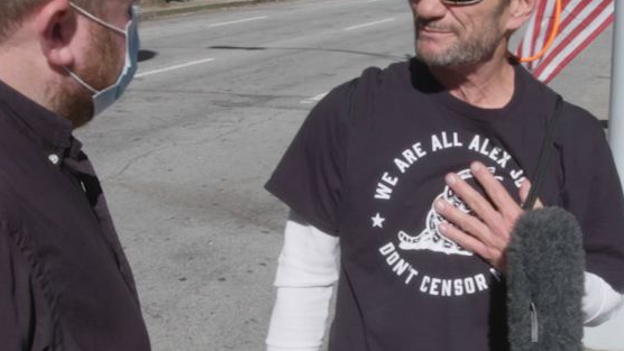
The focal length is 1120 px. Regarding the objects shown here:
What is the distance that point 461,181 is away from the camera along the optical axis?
2371mm

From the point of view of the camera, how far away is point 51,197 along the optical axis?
1.44 meters

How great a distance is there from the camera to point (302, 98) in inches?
533

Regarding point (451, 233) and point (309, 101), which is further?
point (309, 101)

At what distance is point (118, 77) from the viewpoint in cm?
174

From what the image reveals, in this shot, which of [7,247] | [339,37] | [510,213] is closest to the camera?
[7,247]

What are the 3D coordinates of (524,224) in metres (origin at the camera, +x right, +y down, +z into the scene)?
(0.38, 0.09, 1.99)

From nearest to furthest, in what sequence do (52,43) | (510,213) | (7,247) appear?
(7,247), (52,43), (510,213)

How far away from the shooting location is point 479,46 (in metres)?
2.44

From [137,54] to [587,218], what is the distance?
108 centimetres

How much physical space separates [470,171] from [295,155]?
41 centimetres

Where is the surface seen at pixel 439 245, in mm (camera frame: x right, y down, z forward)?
(275, 150, 2411)

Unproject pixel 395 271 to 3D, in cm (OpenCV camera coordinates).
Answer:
(18, 21, 243)

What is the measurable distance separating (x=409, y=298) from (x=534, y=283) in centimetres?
46

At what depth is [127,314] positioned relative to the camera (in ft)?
4.89

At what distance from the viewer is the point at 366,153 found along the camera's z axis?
8.07ft

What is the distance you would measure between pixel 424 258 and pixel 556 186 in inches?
13.1

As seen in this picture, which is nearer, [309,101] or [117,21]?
[117,21]

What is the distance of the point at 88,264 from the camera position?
1431mm

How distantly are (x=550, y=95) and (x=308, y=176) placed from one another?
592 millimetres

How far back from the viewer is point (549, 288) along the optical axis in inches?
78.1

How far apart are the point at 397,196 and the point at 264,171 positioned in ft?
23.2

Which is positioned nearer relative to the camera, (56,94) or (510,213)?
(56,94)
